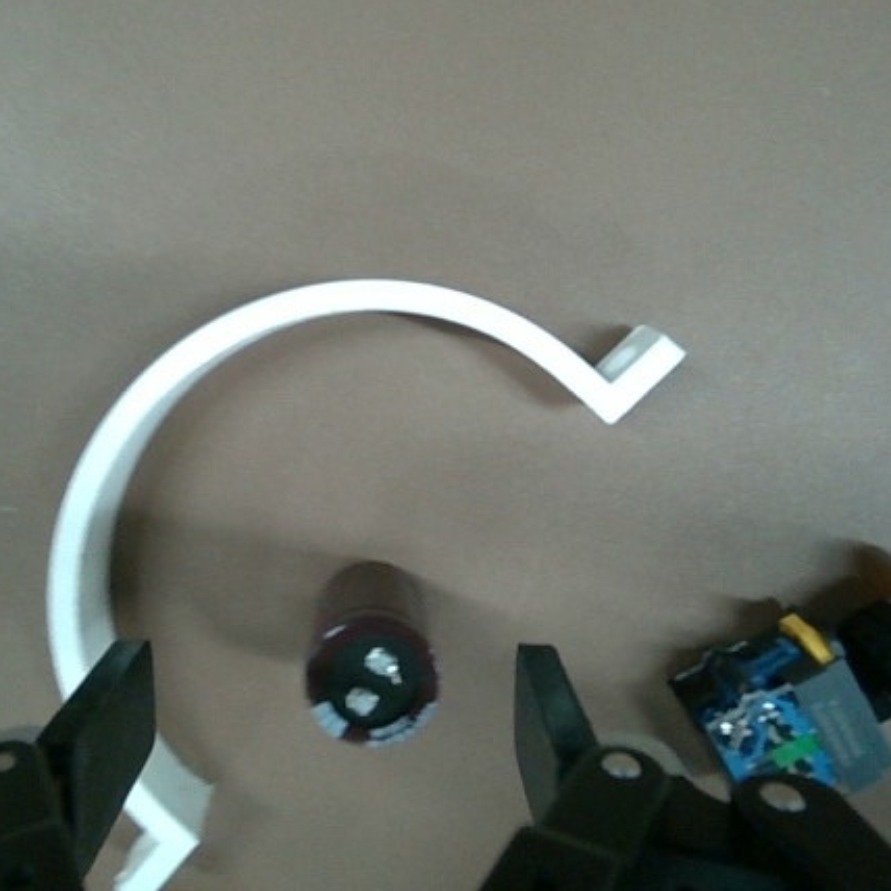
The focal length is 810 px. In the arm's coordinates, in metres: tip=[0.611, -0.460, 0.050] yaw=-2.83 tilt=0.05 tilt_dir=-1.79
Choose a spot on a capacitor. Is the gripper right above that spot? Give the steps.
Capacitor: at (373, 652)
Spot straight below the gripper: (333, 693)
Error right in the image ≈ 0.008 m
Error up in the image ≈ 0.008 m
Image right, in the arm's axes = (cos(yaw), sin(yaw)) = (cos(-2.83), sin(-2.83)) = (-0.952, -0.307)
Image up, in the arm's axes = (-sin(yaw), cos(yaw)) = (0.307, -0.952)
Move = error right * image right + error up * image up = 0.008 * (-0.952, -0.307) + 0.008 * (0.307, -0.952) = (-0.005, -0.010) m
Target = tip + move = (0.611, -0.460) + (-0.005, -0.010) = (0.606, -0.470) m
Length of the move = sqrt((-0.005)^2 + (-0.010)^2) = 0.011 m
Lined up (within 0.02 m)? 0.011 < 0.02, so yes
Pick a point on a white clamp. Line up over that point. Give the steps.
White clamp: at (144, 409)
Spot straight below the gripper: (333, 693)
Error right in the image ≈ -0.045 m
Error up in the image ≈ 0.060 m
Image right, in the arm's axes = (cos(yaw), sin(yaw)) = (cos(-2.83), sin(-2.83)) = (-0.952, -0.307)
Image up, in the arm's axes = (-sin(yaw), cos(yaw)) = (0.307, -0.952)
Move = error right * image right + error up * image up = -0.045 * (-0.952, -0.307) + 0.060 * (0.307, -0.952) = (0.061, -0.043) m
Target = tip + move = (0.611, -0.460) + (0.061, -0.043) = (0.672, -0.503) m
Length of the move = sqrt(0.061^2 + (-0.043)^2) = 0.075 m
Lined up before moving (within 0.02 m)? 0.075 >= 0.02, so no
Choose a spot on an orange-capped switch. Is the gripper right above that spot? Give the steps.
Orange-capped switch: at (848, 673)
Spot straight below the gripper: (333, 693)
Error right in the image ≈ 0.121 m
Error up in the image ≈ -0.006 m (measured parallel to the ground, though from here the point appears above the landing spot)
Image right, in the arm's axes = (cos(yaw), sin(yaw)) = (cos(-2.83), sin(-2.83)) = (-0.952, -0.307)
Image up, in the arm's axes = (-sin(yaw), cos(yaw)) = (0.307, -0.952)
Move = error right * image right + error up * image up = 0.121 * (-0.952, -0.307) + (-0.006) * (0.307, -0.952) = (-0.117, -0.031) m
Target = tip + move = (0.611, -0.460) + (-0.117, -0.031) = (0.494, -0.491) m
Length of the move = sqrt((-0.117)^2 + (-0.031)^2) = 0.121 m
Lined up (within 0.02 m)? 0.121 >= 0.02, so no
